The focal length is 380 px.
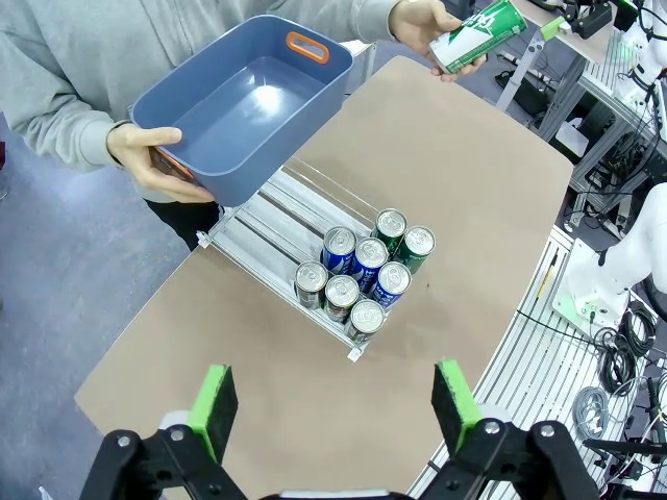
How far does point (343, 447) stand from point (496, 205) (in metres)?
0.606

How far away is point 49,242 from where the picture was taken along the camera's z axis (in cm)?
159.2

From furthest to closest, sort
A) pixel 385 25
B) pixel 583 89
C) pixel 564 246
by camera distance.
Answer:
pixel 583 89
pixel 564 246
pixel 385 25

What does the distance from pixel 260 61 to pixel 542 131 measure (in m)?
1.789

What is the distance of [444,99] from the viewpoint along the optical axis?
918 millimetres

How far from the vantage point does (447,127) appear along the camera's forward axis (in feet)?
2.876

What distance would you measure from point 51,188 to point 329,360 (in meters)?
2.036

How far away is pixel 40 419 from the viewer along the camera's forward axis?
1.241 metres

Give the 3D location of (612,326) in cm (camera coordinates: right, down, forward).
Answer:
(76.2, 20.4, 82.0)

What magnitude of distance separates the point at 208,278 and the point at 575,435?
94.2 centimetres

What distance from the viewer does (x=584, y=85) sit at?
4.294 ft

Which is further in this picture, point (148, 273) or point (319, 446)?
point (148, 273)

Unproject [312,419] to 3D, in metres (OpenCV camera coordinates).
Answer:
(-0.040, 0.289, 0.607)

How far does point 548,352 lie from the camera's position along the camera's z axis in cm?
81.4

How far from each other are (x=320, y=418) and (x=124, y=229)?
4.966ft

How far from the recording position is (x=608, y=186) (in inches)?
67.48

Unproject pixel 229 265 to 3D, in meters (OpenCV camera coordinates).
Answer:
(-0.202, 0.024, 0.702)

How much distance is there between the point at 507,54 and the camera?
2.403 metres

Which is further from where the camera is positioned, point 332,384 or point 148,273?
point 148,273

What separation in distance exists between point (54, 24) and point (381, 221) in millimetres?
599

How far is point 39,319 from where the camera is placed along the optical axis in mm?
1430

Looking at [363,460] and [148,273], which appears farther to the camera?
[148,273]

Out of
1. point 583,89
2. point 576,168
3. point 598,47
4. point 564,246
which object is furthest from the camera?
point 576,168
